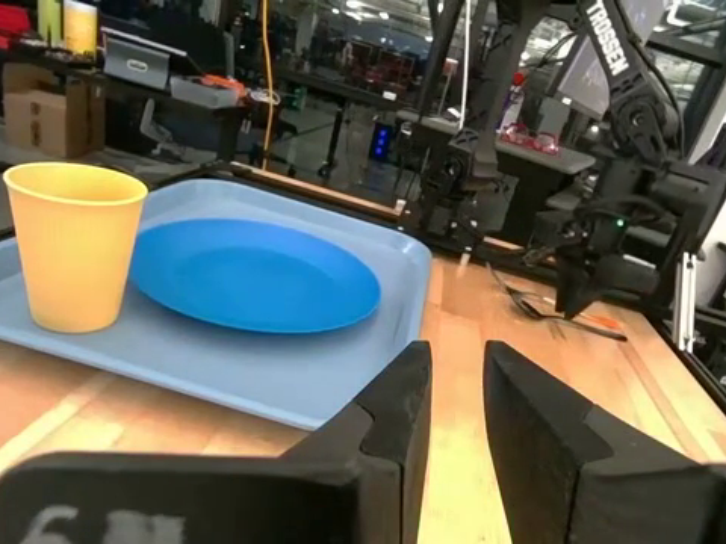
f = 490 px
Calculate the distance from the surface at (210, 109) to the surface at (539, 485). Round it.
Estimated: 213 cm.
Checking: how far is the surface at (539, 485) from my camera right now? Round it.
The depth is 7 cm.
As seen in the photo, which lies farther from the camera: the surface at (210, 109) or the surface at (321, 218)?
That would be the surface at (210, 109).
